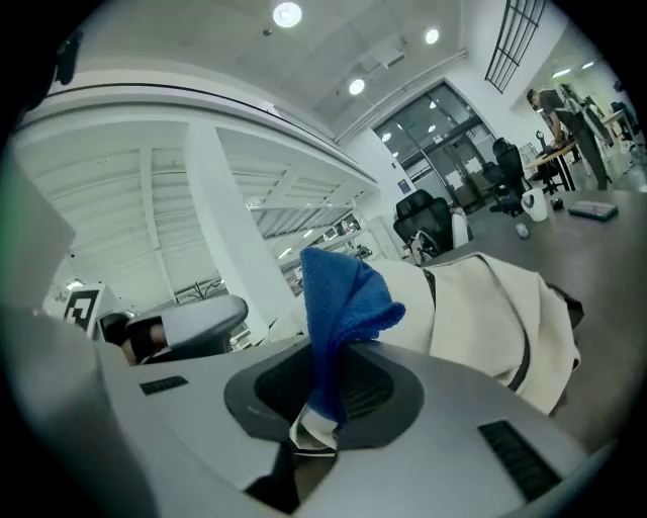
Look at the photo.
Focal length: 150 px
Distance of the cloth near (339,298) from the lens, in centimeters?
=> 9.2 centimeters
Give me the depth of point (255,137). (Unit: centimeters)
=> 115.1 centimeters
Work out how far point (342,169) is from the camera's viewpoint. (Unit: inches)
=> 103.3 inches
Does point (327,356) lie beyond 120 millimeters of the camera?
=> No
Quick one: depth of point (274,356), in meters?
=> 0.068 meters
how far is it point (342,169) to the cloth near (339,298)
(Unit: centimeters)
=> 308.1 centimeters
